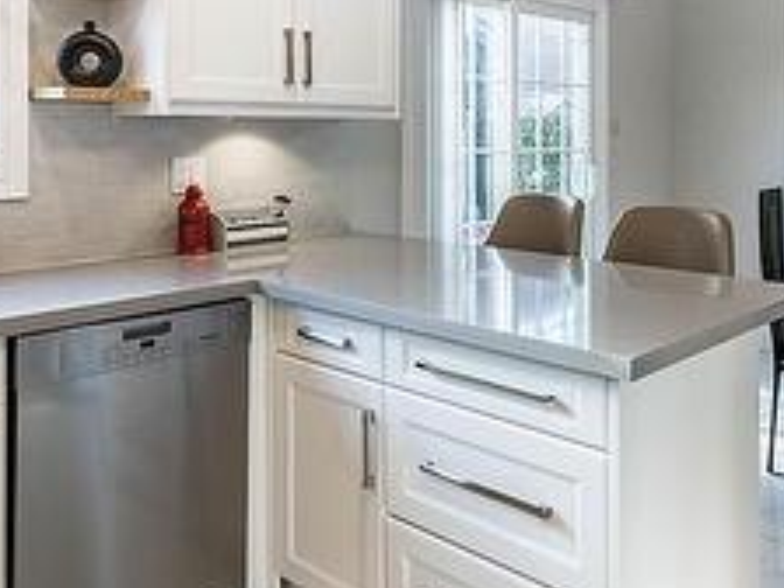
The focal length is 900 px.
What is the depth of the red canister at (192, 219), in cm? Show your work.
Edges: (195, 182), (194, 255)
Physical size ≈ 23.8 cm
Size in pixels = √((195 - 194)² + (255 - 182)²) = 73 px
Distance = focal length · physical size / size in pixels = 900 · 23.8 / 73 = 293.4 cm
